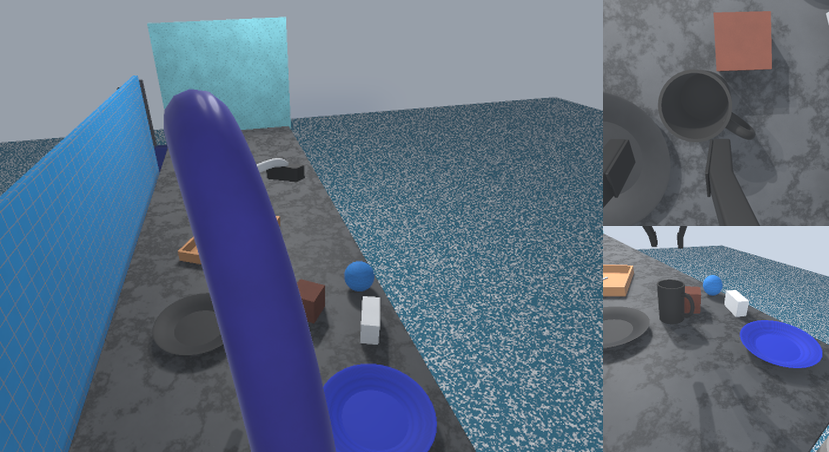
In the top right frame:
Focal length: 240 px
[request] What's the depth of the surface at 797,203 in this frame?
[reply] 12.9 inches.
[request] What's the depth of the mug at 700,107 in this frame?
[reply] 12.2 inches.
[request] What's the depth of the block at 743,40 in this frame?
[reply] 9.5 inches.
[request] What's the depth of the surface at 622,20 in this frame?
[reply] 11.9 inches.
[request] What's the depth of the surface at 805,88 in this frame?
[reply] 11.9 inches.
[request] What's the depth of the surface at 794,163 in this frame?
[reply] 12.6 inches.
